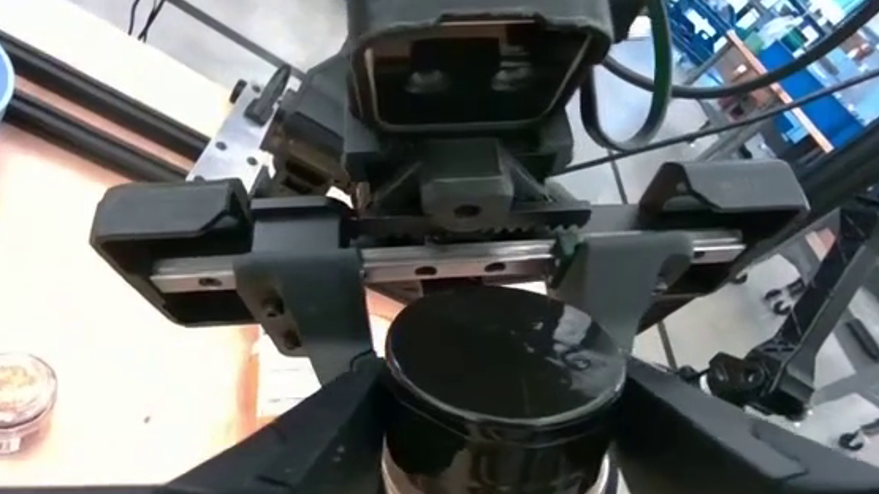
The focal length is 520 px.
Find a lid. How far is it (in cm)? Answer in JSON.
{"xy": [507, 364], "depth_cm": 9.1}
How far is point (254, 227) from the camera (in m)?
0.131
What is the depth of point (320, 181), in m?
0.458
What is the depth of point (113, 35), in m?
0.514
